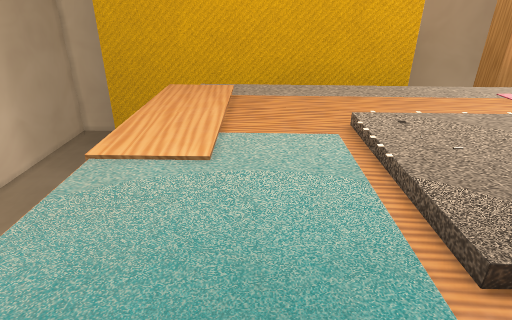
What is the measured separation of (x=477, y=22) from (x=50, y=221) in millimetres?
3441

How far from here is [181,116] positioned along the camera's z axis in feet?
4.077

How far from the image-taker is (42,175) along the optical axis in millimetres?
2383

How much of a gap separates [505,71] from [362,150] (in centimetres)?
176.2

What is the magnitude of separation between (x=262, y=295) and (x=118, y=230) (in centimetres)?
31.1

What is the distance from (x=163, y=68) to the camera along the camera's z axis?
81.98 inches

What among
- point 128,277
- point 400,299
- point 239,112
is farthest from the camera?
point 239,112

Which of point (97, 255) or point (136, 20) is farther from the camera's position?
point (136, 20)

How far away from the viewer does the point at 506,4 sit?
2049 mm

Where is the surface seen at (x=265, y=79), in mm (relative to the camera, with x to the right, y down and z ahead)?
(61, -518, 2105)

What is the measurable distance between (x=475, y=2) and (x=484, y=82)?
0.997m

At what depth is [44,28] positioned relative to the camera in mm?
2644

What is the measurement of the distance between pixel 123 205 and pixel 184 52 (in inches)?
61.13

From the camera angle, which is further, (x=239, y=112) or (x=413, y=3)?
(x=413, y=3)

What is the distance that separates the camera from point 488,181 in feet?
2.378

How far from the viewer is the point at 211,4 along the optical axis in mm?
1927

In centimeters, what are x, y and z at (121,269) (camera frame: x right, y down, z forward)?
(-21.7, 17.7, 52.9)

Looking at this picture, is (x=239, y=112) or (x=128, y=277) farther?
(x=239, y=112)

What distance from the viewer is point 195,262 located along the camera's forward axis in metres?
0.545

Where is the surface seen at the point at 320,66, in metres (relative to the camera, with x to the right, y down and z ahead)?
(0.408, -0.591, 2.069)

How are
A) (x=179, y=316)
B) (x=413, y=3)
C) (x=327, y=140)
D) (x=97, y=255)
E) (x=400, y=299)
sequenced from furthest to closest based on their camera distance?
(x=413, y=3), (x=327, y=140), (x=97, y=255), (x=400, y=299), (x=179, y=316)

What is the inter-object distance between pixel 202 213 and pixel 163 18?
166.3cm

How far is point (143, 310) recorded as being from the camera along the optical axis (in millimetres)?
457
